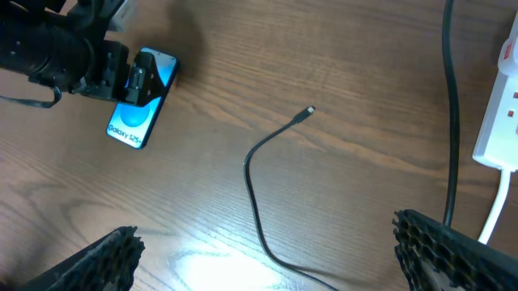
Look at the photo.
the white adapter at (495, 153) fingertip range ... 334 millimeters
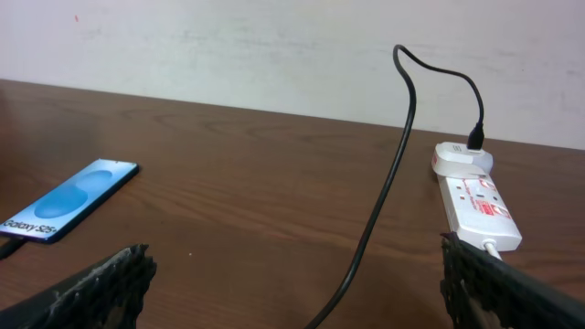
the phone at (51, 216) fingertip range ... 368 millimeters
